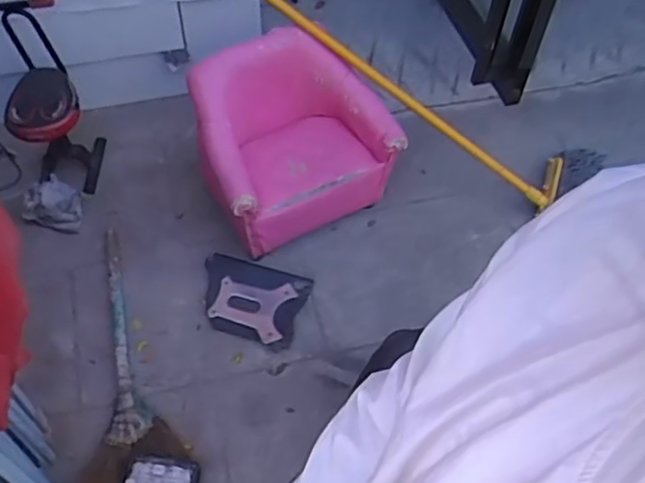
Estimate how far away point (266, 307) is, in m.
1.684
